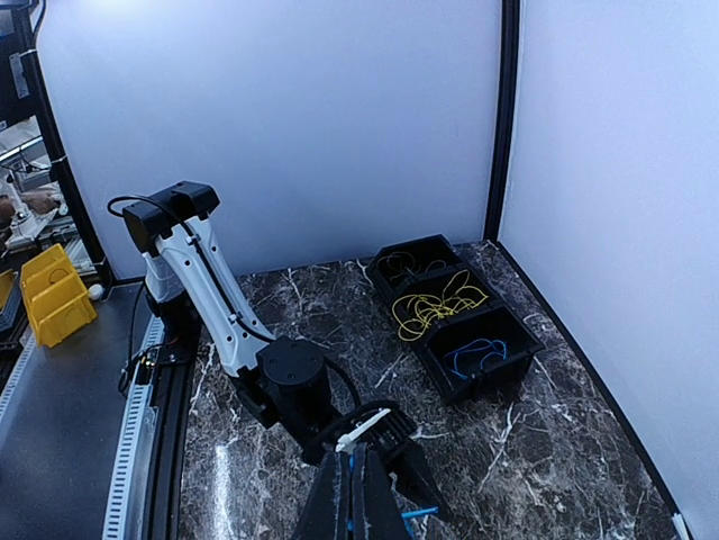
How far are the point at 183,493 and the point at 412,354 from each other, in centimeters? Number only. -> 44.6
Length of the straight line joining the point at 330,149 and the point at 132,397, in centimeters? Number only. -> 64.2
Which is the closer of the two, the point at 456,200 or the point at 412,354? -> point at 412,354
